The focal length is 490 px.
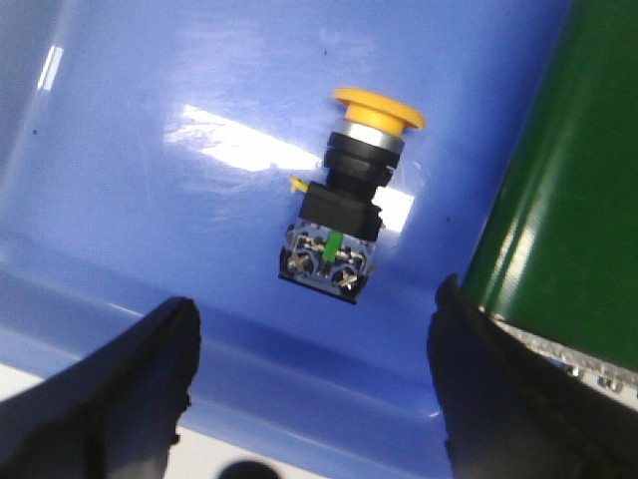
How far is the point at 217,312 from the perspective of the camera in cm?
21.7

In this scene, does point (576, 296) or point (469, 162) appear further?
point (469, 162)

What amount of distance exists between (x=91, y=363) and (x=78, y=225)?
0.486 ft

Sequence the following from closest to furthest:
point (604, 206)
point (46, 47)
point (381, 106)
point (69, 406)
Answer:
point (69, 406), point (604, 206), point (381, 106), point (46, 47)

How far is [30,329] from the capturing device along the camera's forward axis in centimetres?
19.4

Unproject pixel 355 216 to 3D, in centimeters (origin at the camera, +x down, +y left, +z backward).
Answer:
(0.0, -1.4, -18.7)

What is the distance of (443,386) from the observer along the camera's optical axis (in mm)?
112

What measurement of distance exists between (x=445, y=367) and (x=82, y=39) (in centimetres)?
19.6

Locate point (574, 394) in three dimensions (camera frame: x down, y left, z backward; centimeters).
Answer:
(2.7, -3.9, -7.6)

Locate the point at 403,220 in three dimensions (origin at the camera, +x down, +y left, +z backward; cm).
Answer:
(0.1, -3.7, -21.8)

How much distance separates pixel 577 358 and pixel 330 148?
11.2 cm

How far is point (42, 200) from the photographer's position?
0.212 m

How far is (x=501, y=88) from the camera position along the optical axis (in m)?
0.215

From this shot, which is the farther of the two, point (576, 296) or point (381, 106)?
point (381, 106)

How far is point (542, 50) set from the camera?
0.701 feet

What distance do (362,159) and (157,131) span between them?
0.092 metres

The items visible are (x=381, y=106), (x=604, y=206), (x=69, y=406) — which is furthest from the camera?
(x=381, y=106)

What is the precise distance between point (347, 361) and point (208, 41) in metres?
0.153

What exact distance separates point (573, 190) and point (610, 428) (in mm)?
99

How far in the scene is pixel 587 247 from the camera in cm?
15.1

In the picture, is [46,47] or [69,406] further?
[46,47]

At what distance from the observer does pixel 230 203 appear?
0.215 meters

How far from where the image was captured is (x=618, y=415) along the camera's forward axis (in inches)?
2.77
